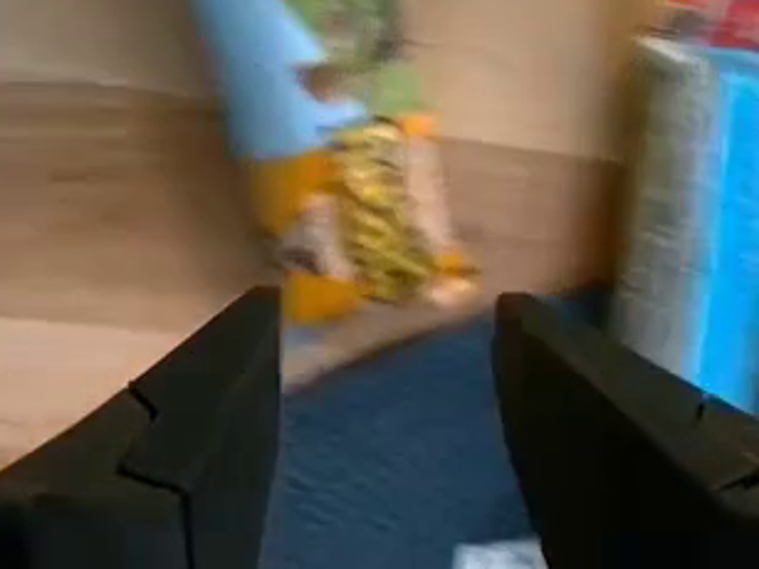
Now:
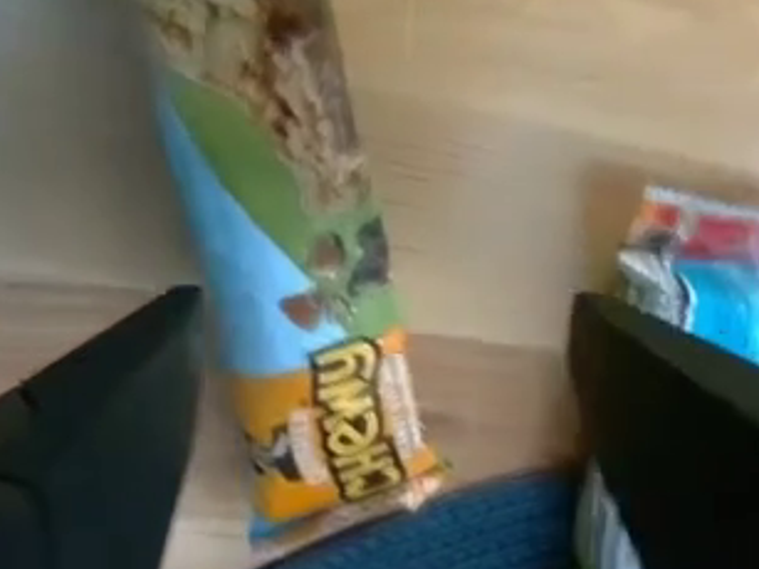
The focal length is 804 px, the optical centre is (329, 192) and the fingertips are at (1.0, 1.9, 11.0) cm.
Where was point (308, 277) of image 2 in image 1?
[322, 46]
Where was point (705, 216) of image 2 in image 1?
out of view
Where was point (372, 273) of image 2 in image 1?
[390, 46]
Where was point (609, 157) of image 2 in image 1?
out of view
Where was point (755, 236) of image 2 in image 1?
out of view
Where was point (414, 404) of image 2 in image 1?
[440, 196]
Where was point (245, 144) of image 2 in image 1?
out of view
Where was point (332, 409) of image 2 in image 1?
[355, 196]
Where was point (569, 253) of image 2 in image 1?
[592, 48]
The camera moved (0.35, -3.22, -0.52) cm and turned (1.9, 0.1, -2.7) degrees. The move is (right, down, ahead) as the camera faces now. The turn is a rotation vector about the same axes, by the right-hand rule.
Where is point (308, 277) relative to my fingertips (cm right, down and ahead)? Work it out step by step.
Match in image 1: (322, 46)
Lens distortion: small
Corrected for the turn = (322, 46) rotated by (-1.9, -0.1, 2.7) degrees = (327, 73)
Disparity in y = 73 - 277 = -204 px
Pixels from centre = 73 - 192 = -119 px
Depth = (focal length × move down - pixels from centre × move ahead) / disparity = (804 × (-3.22) - (-119) × (-0.52)) / (-204) = (-2588.88 - 61.88) / (-204) = -2650.76 / (-204) = 13.0 cm
Right of the camera = (x - centre x) × depth / focal length = (308 - 329) × 13.0 / 804 = -0.3 cm
Down from the camera = (y - centre y) × depth / focal length = (277 - 192) × 13.0 / 804 = 1.4 cm
From the fingertips = (right, down, depth) - fingertips = (-0.3, 1.4, 13.0) - (1.0, 1.9, 11.0) = (-1.3, -0.5, 2.0) cm
Between the fingers? no
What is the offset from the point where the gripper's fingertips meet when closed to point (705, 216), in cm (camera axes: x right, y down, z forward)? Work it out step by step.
Match in image 1: out of view, so can't triangulate
Depth ≈ 15.0 cm
Right of the camera = (x - centre x) × depth / focal length = (705 - 329) × 15.0 / 804 = 7.0 cm
Down from the camera = (y - centre y) × depth / focal length = (216 - 192) × 15.0 / 804 = 0.4 cm
From the fingertips = (right, down, depth) - fingertips = (7.0, 0.4, 15.0) - (1.0, 1.9, 11.0) = (6.0, -1.5, 4.0) cm
Between the fingers? no
